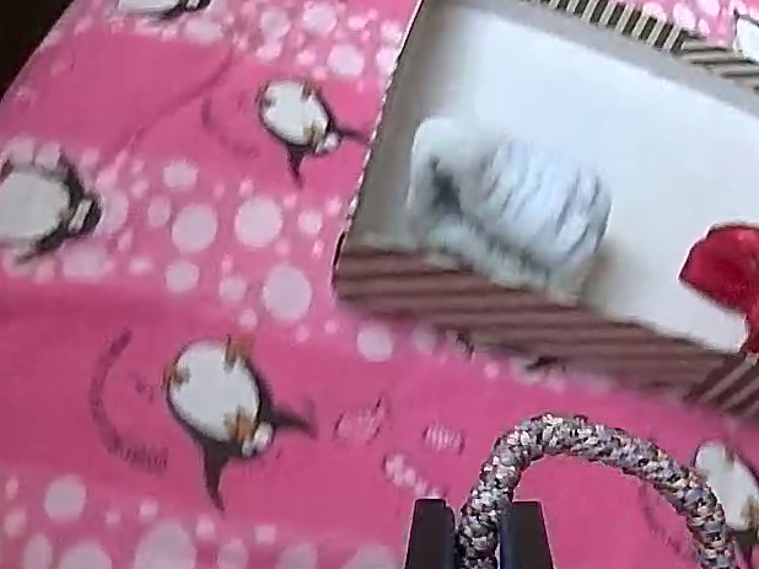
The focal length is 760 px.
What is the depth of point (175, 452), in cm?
22.3
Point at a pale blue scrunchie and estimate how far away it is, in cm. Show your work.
Pixel: (517, 210)
Endpoints: (410, 173), (599, 244)
Apparent span = sqrt((599 - 410)^2 + (244 - 173)^2) = 202 px
Physical span: about 7.7 cm
Distance from the camera = focal length * physical span / apparent span = 760 * 7.7 / 202 = 29.0 cm
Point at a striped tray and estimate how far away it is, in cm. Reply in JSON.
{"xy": [381, 278], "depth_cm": 25.9}
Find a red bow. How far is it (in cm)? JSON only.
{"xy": [736, 267], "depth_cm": 32.7}
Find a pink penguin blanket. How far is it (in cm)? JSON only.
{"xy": [114, 455], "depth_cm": 21.5}
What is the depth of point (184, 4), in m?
0.322
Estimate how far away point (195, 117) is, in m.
0.292
